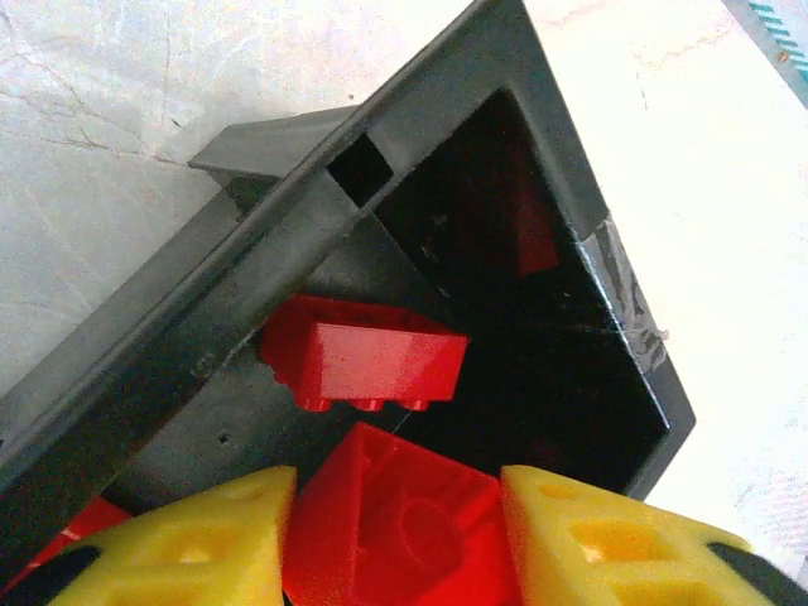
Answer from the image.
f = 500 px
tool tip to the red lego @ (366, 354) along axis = 0.033 m
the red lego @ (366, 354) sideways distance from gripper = left by 0.008 m
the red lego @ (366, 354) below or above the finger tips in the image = above
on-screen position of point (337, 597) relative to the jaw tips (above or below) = below
